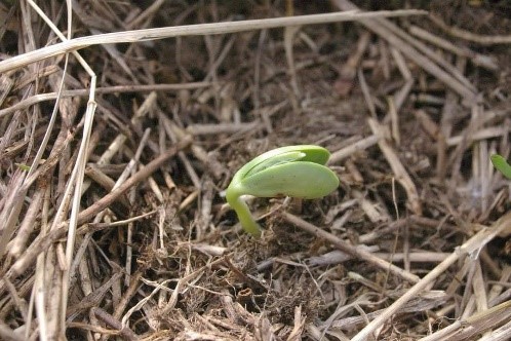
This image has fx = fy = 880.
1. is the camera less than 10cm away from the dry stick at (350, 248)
no
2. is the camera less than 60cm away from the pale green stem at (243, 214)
yes
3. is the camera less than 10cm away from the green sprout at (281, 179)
no
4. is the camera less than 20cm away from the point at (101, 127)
no
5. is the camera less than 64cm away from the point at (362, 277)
yes
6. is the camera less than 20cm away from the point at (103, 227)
no
